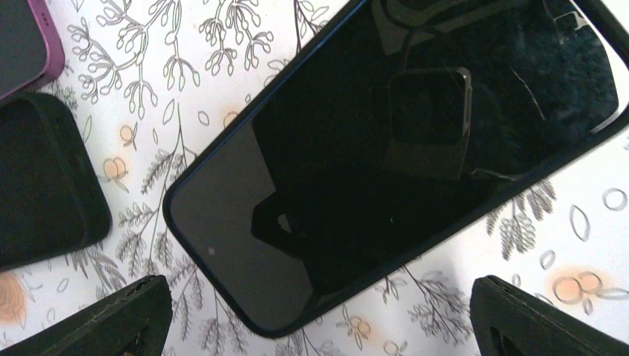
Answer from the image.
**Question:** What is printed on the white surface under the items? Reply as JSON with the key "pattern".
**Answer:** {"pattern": "line-drawn leaves and sprigs with orange spots"}

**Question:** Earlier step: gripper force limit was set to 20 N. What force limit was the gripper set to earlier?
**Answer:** 20 N

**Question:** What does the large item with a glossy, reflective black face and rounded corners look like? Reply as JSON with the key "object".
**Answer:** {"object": "smartphone"}

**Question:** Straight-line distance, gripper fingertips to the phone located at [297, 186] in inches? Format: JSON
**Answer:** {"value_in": 1.5}

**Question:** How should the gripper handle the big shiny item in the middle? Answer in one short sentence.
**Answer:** Grip it gently by its edges so the glossy face isn't scratched or cracked.

